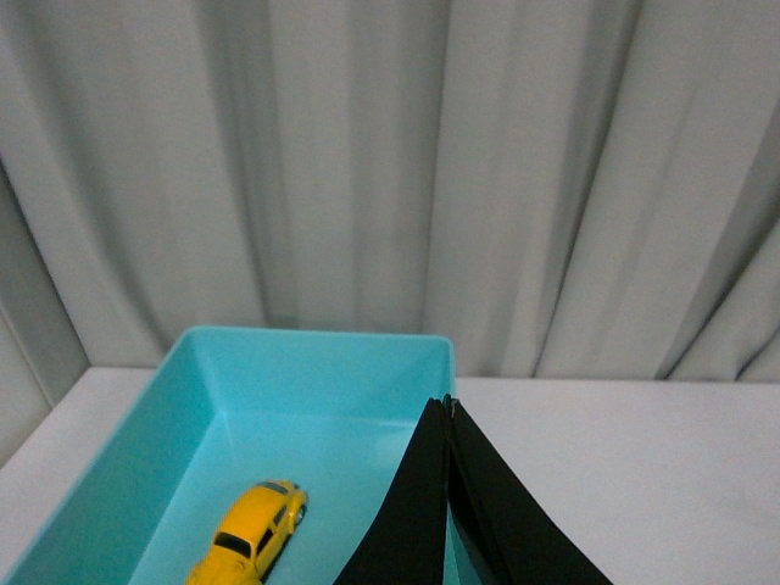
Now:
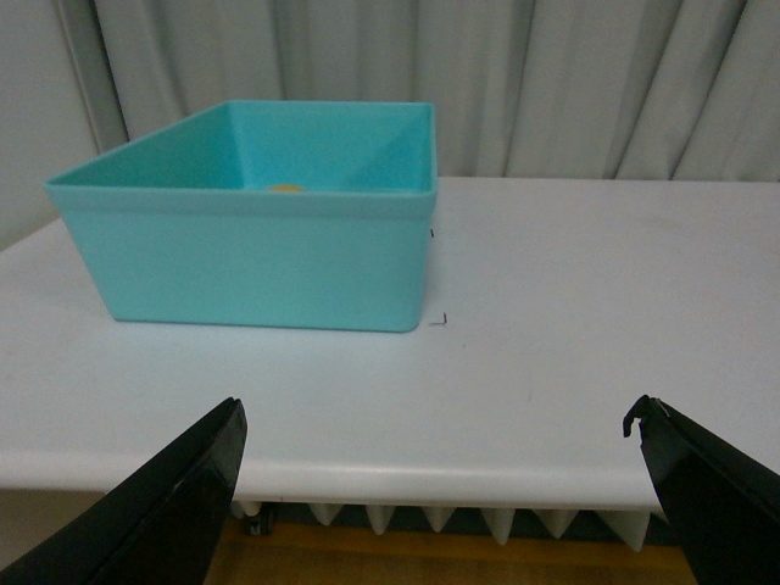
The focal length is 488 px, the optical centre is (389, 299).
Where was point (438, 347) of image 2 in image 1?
hidden
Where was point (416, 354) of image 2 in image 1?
hidden
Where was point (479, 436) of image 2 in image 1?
out of view
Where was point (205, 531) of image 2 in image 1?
on the gripper
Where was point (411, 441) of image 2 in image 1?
out of view
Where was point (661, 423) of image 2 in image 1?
on the gripper
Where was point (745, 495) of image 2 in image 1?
on the gripper
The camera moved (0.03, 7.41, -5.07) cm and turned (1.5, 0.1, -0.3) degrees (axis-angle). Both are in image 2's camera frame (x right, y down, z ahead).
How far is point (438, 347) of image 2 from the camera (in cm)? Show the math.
Same point in image 1: hidden, so can't triangulate
Depth by eye ≈ 35.2 cm
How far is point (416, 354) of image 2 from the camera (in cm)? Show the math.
Same point in image 1: hidden, so can't triangulate
Depth by eye ≈ 34.6 cm
